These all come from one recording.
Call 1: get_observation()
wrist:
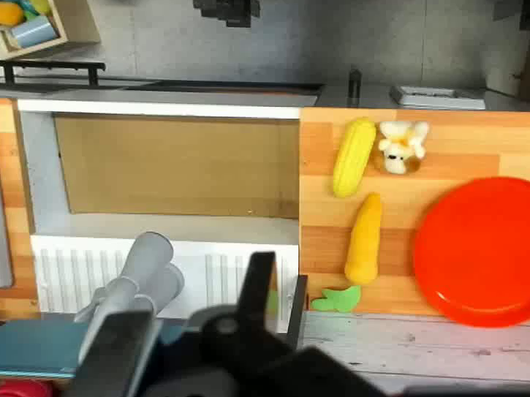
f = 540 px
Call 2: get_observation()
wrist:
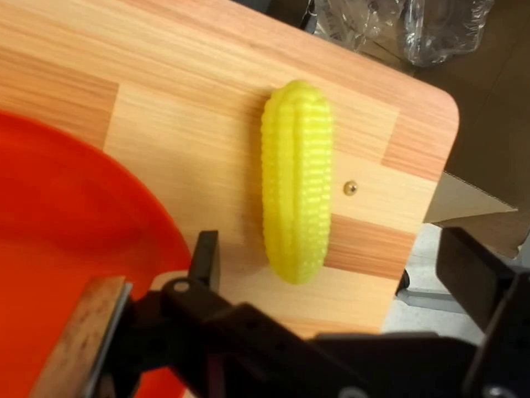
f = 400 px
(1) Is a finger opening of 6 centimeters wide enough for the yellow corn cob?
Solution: Yes.
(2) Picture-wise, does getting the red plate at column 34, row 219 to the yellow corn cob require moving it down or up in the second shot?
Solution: up
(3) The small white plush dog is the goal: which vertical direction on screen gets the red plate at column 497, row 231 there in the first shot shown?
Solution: up
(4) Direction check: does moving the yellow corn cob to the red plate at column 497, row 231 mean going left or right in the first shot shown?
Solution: right
